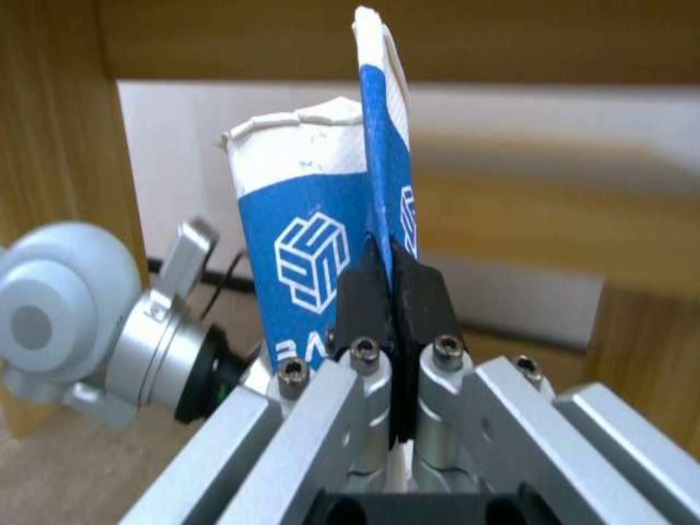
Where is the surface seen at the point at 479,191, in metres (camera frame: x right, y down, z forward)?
(0.167, -0.068, 0.460)

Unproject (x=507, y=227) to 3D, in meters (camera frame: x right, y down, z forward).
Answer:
(0.205, -0.033, 0.460)

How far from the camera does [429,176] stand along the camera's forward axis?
0.47 metres

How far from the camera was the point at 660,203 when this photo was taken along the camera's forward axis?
0.41 m

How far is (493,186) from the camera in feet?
1.49

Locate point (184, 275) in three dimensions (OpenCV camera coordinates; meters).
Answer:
(-0.110, 0.007, 0.233)

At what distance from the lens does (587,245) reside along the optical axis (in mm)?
441

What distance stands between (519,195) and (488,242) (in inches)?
2.30

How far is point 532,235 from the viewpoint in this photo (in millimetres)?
454

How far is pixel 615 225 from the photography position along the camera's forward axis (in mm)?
429

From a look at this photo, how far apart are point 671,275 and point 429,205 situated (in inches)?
11.74

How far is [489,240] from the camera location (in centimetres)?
47.0

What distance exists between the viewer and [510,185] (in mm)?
449

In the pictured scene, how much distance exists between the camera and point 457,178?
46.5 centimetres
